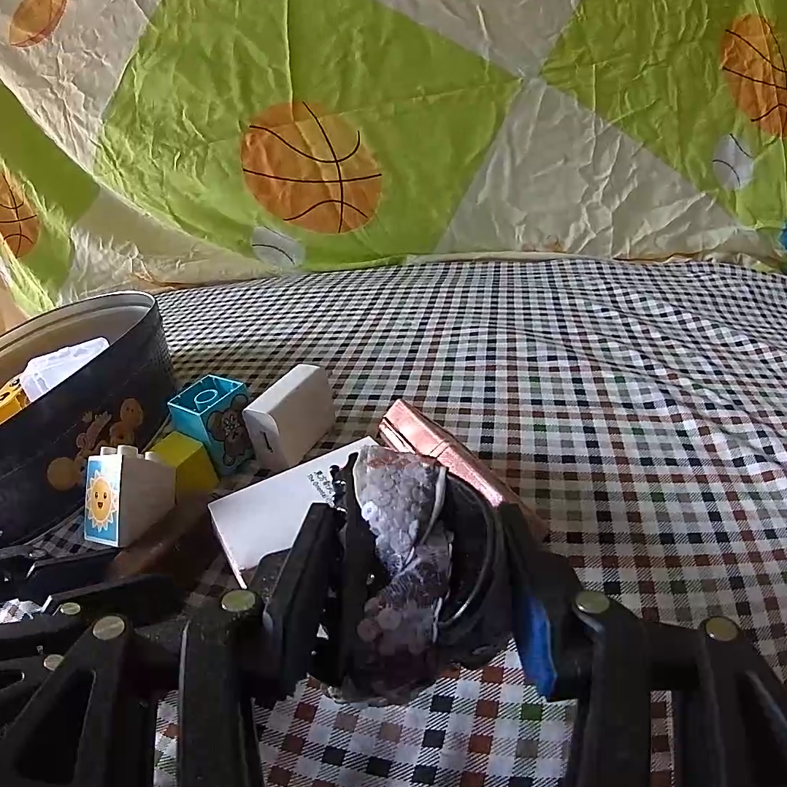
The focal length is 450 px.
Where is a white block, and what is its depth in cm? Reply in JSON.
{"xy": [290, 415], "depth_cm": 21.3}
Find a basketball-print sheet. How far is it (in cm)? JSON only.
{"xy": [160, 92], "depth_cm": 37.2}
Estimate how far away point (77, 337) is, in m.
0.354
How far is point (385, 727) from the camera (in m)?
0.110
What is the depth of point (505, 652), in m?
0.129
